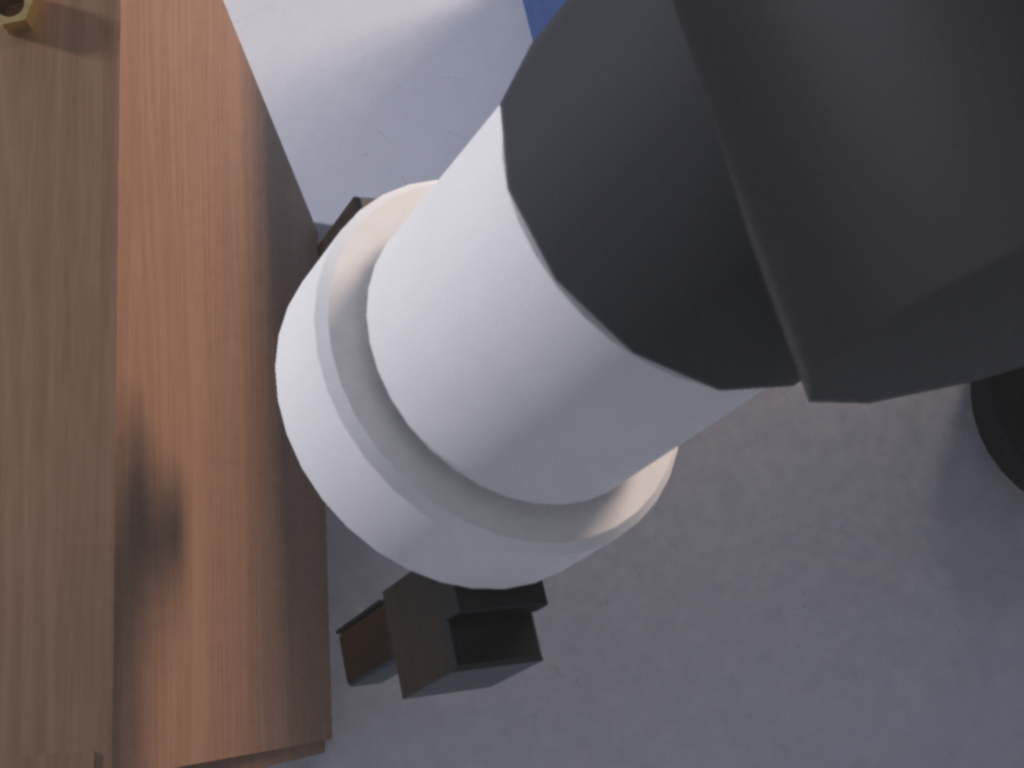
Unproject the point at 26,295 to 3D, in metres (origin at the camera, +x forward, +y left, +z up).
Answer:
(0.290, 0.110, 0.020)

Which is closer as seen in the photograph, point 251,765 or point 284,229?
point 251,765

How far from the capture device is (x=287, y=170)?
561mm

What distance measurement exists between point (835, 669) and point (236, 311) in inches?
13.23

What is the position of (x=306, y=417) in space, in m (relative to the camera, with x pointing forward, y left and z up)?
(0.239, 0.038, -0.006)

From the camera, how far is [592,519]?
245 mm

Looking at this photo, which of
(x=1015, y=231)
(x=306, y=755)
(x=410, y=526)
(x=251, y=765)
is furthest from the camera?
(x=306, y=755)

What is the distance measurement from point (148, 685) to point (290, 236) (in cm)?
29.4

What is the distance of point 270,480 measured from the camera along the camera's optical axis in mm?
472

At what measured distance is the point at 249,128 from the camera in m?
0.473

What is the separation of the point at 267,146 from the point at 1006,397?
352 mm

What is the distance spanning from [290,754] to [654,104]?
0.393 m

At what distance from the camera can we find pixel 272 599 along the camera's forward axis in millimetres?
461

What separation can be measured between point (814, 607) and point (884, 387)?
18.14 inches

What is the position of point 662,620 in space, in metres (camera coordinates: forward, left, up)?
(0.604, -0.071, -0.111)

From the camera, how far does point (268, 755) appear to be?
45.3 cm

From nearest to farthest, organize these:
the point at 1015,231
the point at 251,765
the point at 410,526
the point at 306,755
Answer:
the point at 1015,231 → the point at 410,526 → the point at 251,765 → the point at 306,755

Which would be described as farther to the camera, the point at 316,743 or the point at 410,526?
the point at 316,743

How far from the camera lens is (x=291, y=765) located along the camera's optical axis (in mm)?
588

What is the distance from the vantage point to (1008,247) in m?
0.114

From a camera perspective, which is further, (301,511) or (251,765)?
(301,511)

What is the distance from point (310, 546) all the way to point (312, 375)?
0.337 m

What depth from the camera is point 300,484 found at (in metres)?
0.543
